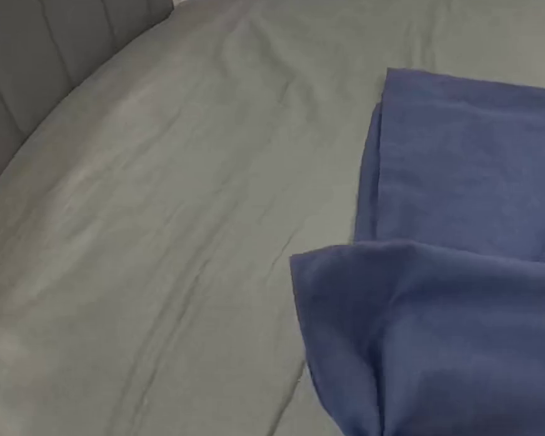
Q: From the camera's viewpoint, is the spot at pixel (x=323, y=299) closer in than the spot at pixel (x=133, y=174)? Return JSON.
A: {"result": true}
Q: I'd like the distance from the camera to the spot at pixel (x=528, y=32). In m, please. Return JSON.
A: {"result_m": 0.436}
Q: hey which is further back, the spot at pixel (x=524, y=6) or the spot at pixel (x=140, y=248)
Return JSON.
A: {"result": "spot at pixel (x=524, y=6)"}
